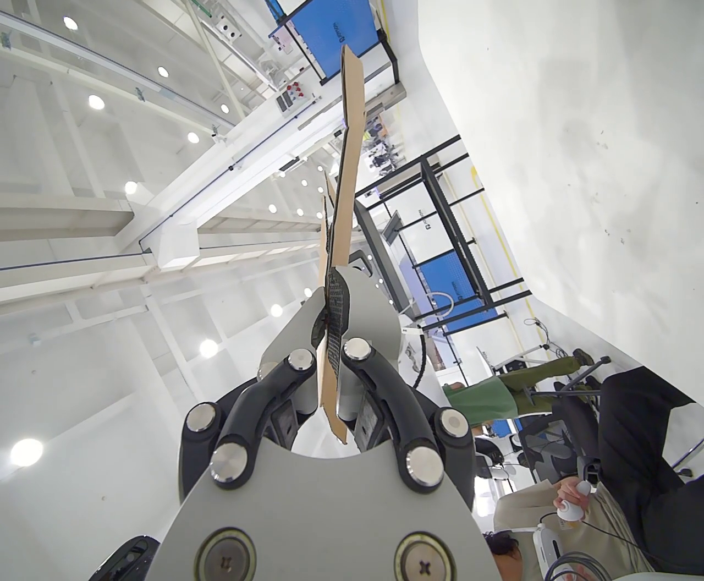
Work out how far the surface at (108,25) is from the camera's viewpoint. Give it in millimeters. 3459 millimeters.
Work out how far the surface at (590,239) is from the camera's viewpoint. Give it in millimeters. 284 millimeters.
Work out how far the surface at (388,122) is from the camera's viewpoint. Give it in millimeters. 4357 millimeters.
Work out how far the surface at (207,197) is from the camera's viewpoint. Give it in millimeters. 3521 millimeters.
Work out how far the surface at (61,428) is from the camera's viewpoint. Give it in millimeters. 2325 millimeters.
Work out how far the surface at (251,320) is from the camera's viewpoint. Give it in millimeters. 4467 millimeters.
